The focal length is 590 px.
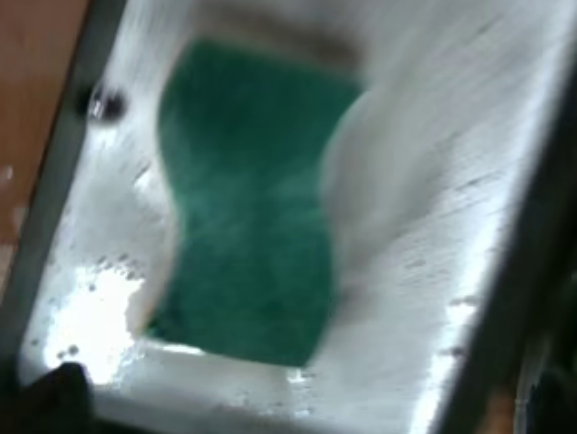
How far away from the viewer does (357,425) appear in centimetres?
26.0

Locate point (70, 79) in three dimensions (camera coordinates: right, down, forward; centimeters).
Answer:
(-7.7, -4.9, 20.9)

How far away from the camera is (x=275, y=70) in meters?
0.22

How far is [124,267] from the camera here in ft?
0.77

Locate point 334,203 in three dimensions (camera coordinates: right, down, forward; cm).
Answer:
(1.9, -0.6, 24.1)

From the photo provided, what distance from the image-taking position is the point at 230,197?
218 millimetres

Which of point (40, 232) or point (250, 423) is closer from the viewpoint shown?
point (40, 232)

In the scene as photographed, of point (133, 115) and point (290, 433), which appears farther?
point (290, 433)

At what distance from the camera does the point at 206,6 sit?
22.3 cm

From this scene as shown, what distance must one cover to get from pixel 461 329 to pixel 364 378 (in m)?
0.05

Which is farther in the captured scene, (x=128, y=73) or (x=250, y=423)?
(x=250, y=423)

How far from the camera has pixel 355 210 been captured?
0.797 feet

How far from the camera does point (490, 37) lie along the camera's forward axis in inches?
9.34

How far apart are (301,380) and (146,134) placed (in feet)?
0.39

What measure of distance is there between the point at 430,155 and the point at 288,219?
0.223ft

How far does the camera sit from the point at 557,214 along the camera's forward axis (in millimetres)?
252

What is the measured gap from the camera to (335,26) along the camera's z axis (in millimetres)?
230

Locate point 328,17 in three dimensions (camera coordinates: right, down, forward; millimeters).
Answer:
(16, -79, 229)

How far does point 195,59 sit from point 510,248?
151mm

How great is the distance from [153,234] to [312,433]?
0.11 meters

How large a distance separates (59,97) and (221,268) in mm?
92
